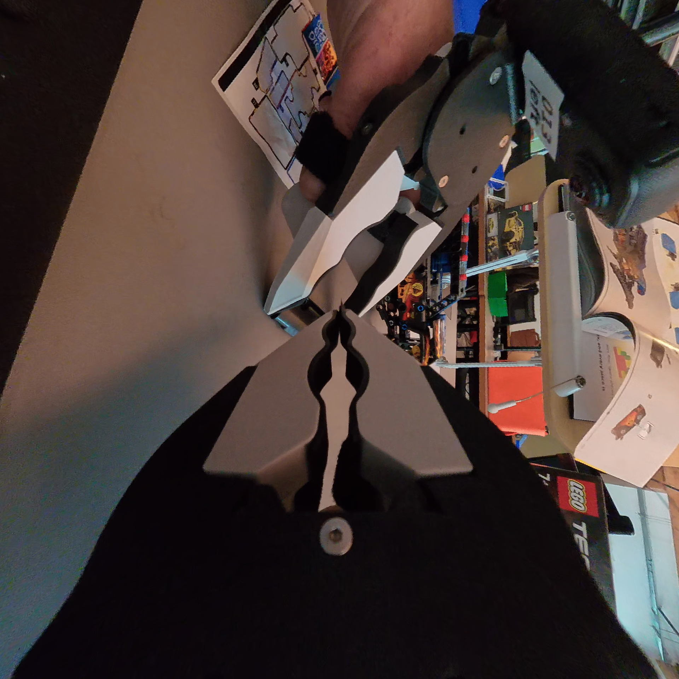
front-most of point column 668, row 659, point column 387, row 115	point column 387, row 115
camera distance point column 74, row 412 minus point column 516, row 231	-1683mm
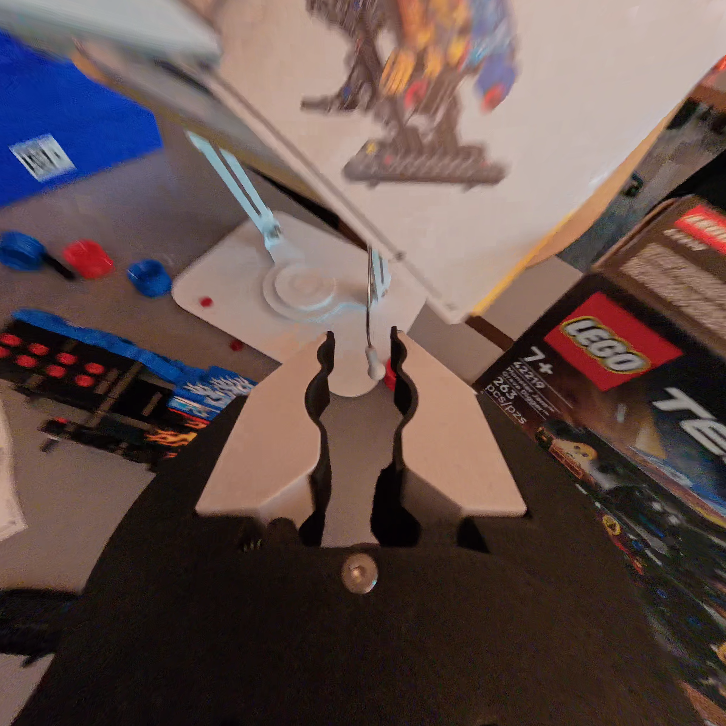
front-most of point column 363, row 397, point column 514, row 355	point column 514, row 355
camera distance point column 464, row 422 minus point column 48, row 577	-108mm
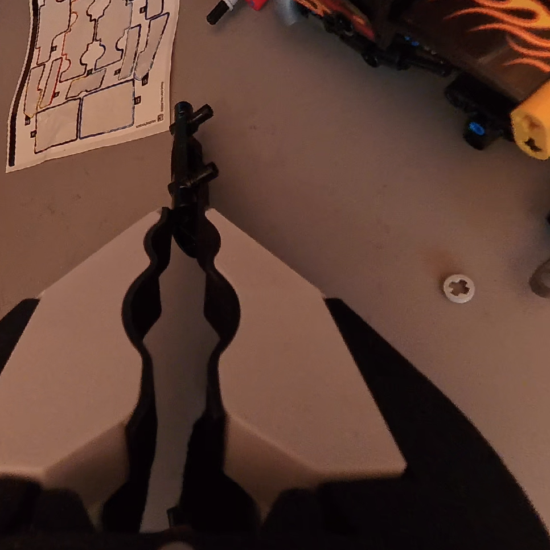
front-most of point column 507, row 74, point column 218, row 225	point column 507, row 74
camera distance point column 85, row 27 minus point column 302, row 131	59mm
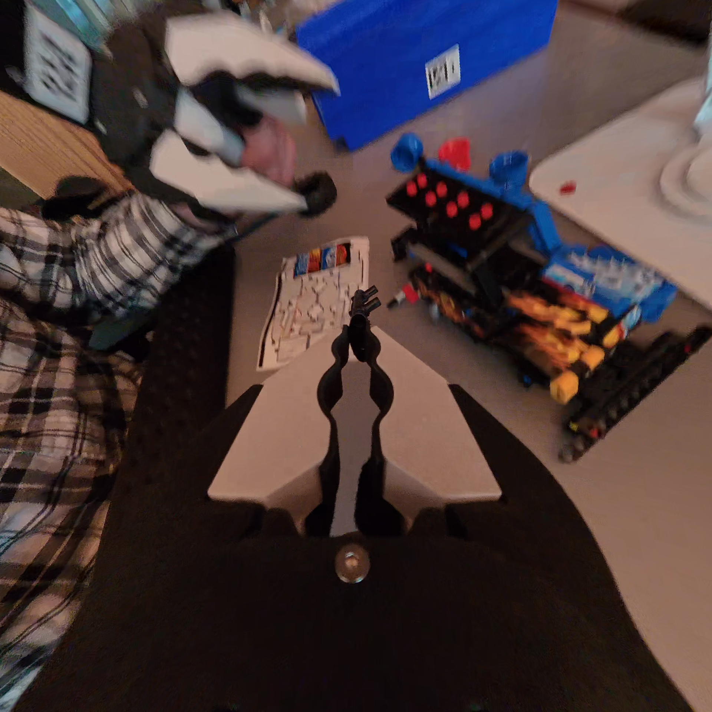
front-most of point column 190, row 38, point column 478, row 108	point column 190, row 38
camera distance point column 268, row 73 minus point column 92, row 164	-388mm
